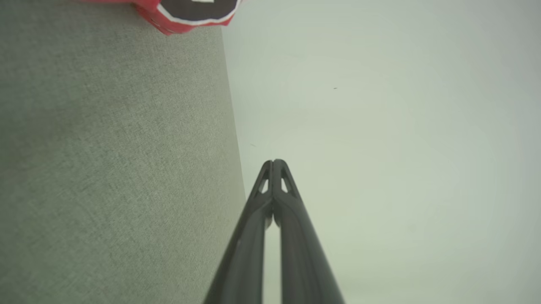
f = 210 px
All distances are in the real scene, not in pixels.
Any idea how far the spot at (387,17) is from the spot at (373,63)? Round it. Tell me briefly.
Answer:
Best guess: 9cm.
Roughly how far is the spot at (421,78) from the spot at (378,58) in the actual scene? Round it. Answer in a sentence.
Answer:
I get 11cm.
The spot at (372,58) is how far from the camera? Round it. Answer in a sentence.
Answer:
The spot at (372,58) sits about 45cm away.
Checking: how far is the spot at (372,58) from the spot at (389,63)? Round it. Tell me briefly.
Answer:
~4cm
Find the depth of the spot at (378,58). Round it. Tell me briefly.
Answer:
Around 44cm.
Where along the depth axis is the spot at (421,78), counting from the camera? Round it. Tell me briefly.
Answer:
45cm or so.
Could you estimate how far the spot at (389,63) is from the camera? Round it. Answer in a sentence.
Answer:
The camera is 45cm from the spot at (389,63).
